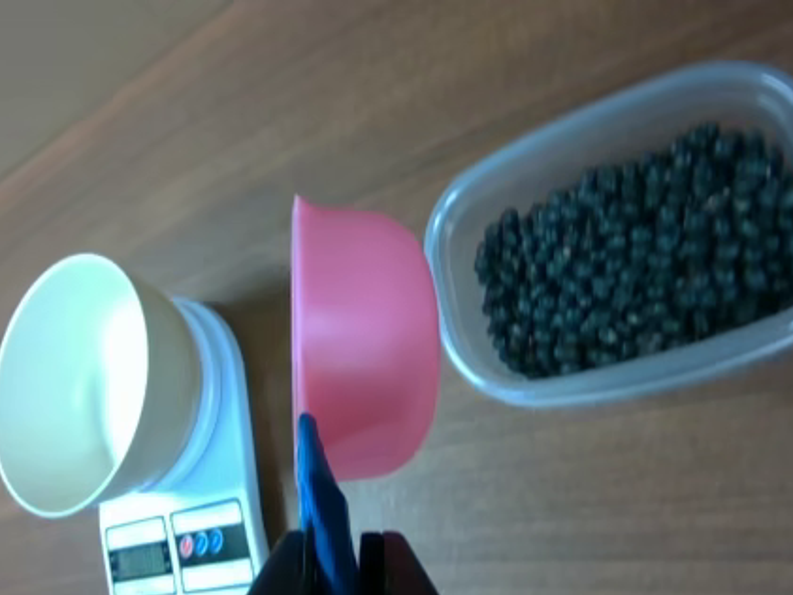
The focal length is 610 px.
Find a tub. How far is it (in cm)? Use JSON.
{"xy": [601, 392], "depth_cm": 24.3}
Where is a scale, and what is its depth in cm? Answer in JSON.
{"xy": [176, 546], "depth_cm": 42.3}
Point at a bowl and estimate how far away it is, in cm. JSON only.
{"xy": [74, 385], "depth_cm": 46.1}
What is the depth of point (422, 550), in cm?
34.6
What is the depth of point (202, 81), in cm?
53.0
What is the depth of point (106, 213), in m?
0.57
